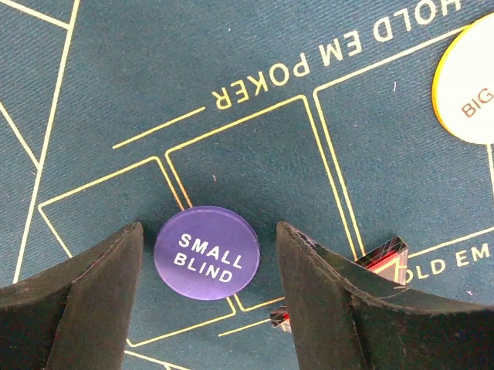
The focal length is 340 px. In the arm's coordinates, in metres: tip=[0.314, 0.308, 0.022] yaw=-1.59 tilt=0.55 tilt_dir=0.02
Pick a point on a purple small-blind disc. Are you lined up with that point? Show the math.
Purple small-blind disc: pixel (207, 250)
Spot straight below the gripper: (205, 248)
Offset right in the picture: about 0.000 m
Offset up in the picture: about -0.001 m
Picture right, in the arm's axes = (cos(yaw), sin(yaw)) = (cos(-1.59), sin(-1.59)) = (-0.019, -1.000)
Picture up, in the arm's axes = (-sin(yaw), cos(yaw)) = (1.000, -0.019)
Move = offset right * picture right + offset up * picture up = 0.000 * (-0.019, -1.000) + (-0.001) * (1.000, -0.019) = (-0.001, 0.000) m
Goal = tip + move = (0.314, 0.308) + (-0.001, 0.000) = (0.313, 0.308) m
Length of the move = sqrt((-0.001)^2 + 0.000^2) = 0.001 m
Lined up (within 0.02 m)? 0.001 < 0.02, so yes
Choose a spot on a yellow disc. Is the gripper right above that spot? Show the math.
Yellow disc: pixel (482, 80)
Spot straight below the gripper: (205, 248)
Offset right in the picture: about 0.103 m
Offset up in the picture: about 0.072 m
Picture right, in the arm's axes = (cos(yaw), sin(yaw)) = (cos(-1.59), sin(-1.59)) = (-0.019, -1.000)
Picture up, in the arm's axes = (-sin(yaw), cos(yaw)) = (1.000, -0.019)
Move = offset right * picture right + offset up * picture up = 0.103 * (-0.019, -1.000) + 0.072 * (1.000, -0.019) = (0.070, -0.104) m
Goal = tip + move = (0.314, 0.308) + (0.070, -0.104) = (0.384, 0.204) m
Length of the move = sqrt(0.070^2 + (-0.104)^2) = 0.125 m
Lined up (within 0.02 m)? 0.125 >= 0.02, so no
